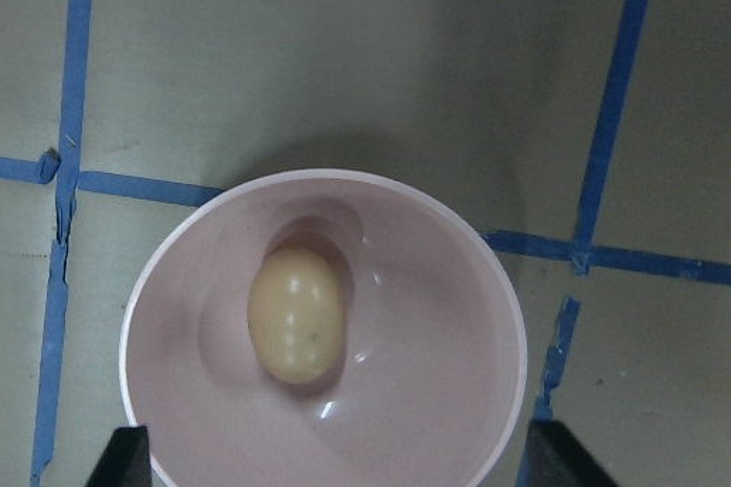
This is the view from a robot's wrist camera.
Input: After a 21 centimetres push forward along its pointing axis, is the end effector still shy of the egg? Answer in JSON.
Output: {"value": false}
Input: I'm the arm. In my wrist camera, how far is the egg above or below where I'm pointing? In centimetres, please. Answer in JSON. Positive means down.
Output: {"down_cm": -0.7}
Input: What lateral correction lines the TCP up with the egg? In centimetres, please. Answer in JSON. Use signs: + is right.
Output: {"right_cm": -0.7}
